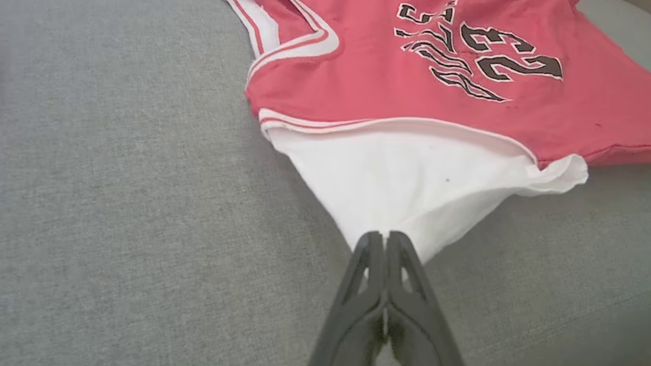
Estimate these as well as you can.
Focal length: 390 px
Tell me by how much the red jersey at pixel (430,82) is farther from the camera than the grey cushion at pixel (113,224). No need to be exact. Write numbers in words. Eight centimetres.
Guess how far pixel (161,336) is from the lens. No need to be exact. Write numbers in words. Eighteen centimetres.
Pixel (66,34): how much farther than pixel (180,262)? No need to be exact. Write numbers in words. Nine centimetres.
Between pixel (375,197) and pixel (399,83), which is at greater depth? Pixel (399,83).
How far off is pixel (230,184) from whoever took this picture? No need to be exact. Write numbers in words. Twenty-three centimetres.
